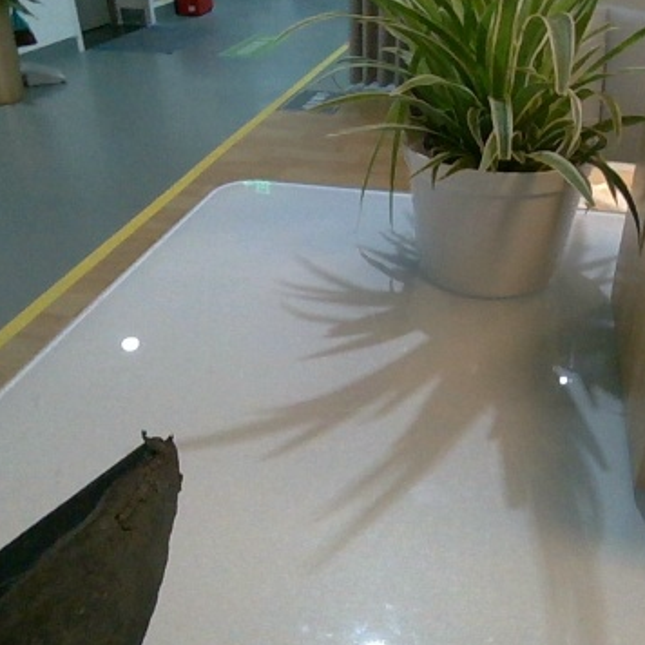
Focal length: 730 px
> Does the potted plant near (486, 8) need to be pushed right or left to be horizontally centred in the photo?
left
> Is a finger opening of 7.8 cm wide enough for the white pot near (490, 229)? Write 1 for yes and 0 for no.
0
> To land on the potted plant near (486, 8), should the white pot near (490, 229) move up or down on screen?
up
